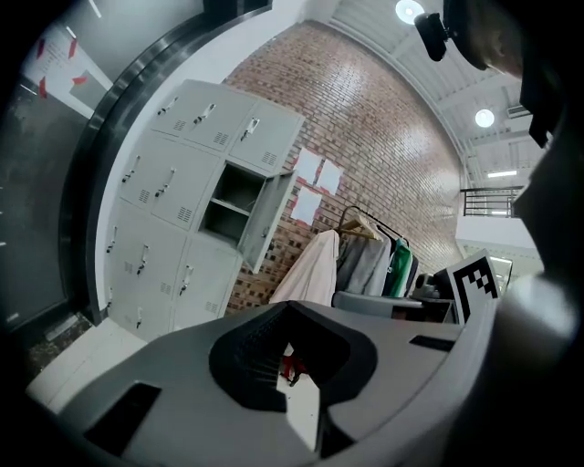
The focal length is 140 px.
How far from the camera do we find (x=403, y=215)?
1568 millimetres

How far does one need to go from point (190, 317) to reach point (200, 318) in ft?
0.212

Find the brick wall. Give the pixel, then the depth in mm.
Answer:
(384,137), 1408 mm

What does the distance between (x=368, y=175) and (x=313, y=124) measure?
0.802 meters

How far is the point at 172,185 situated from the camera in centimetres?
56.8

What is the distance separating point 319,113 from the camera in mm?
1168

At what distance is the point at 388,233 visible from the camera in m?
1.233

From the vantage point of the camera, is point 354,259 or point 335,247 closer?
point 335,247

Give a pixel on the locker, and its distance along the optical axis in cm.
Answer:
(173,191), 57.3 cm

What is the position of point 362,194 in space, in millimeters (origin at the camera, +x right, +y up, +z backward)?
(776, 387, -1350)

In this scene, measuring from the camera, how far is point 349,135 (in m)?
1.265

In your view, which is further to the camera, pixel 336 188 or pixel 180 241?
pixel 336 188

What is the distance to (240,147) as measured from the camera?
643mm

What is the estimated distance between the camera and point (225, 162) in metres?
0.640

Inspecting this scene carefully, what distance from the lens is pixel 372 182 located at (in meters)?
1.379

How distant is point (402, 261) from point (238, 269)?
135.2 centimetres

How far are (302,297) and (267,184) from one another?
73.0 cm

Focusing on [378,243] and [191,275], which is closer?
[191,275]

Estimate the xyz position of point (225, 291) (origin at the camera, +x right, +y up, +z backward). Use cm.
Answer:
(-35.5, -33.5, -68.1)
